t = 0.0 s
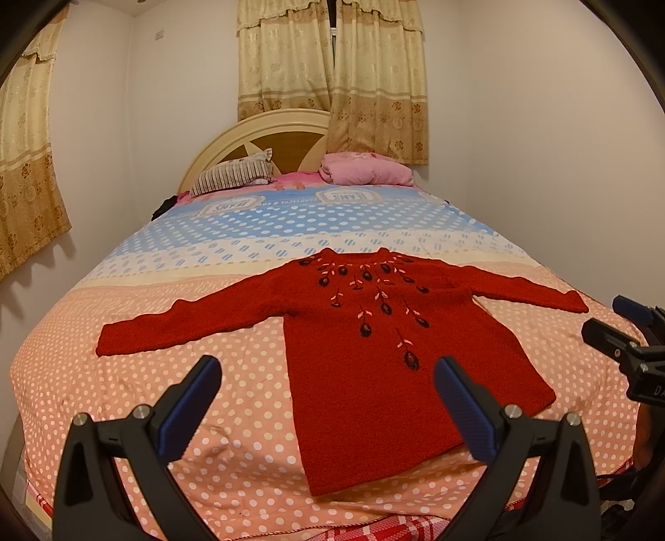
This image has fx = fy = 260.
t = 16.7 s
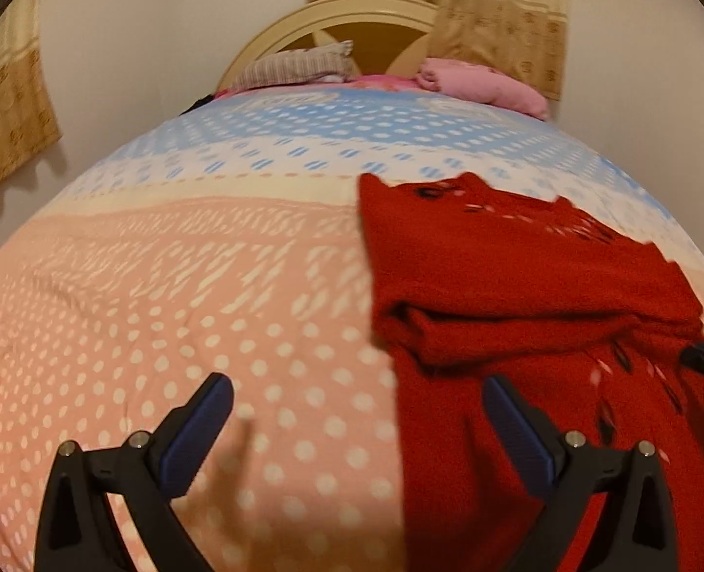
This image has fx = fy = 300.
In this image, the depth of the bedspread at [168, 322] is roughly 176 millimetres.
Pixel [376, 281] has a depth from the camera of 183 millimetres.
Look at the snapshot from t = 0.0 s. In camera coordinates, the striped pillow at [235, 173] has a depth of 1543 millimetres.
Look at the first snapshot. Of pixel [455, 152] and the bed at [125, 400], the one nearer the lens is the bed at [125, 400].
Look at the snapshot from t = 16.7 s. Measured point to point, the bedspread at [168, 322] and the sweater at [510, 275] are 230 millimetres apart.
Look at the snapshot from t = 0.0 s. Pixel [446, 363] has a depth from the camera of 97 millimetres.
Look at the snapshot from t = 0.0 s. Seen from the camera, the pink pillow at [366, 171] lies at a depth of 1410 millimetres.
